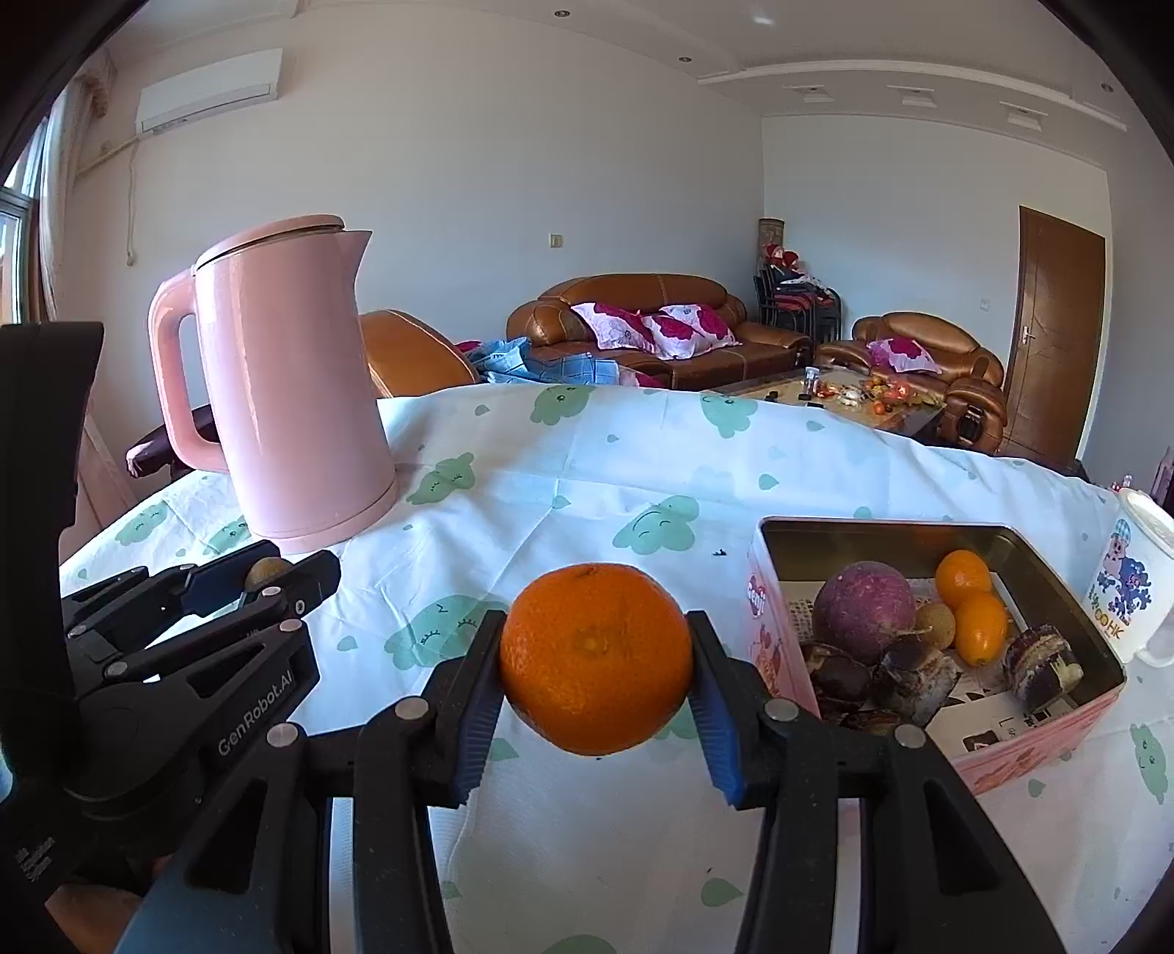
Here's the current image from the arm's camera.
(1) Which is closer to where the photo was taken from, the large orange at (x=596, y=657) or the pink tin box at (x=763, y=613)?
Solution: That's the large orange.
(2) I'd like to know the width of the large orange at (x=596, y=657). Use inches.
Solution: About 1.6 in across.
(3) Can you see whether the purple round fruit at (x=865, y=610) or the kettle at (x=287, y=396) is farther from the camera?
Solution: The more distant is the kettle.
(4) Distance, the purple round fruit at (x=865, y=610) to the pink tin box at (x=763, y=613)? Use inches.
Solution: My estimate is 1.8 in.
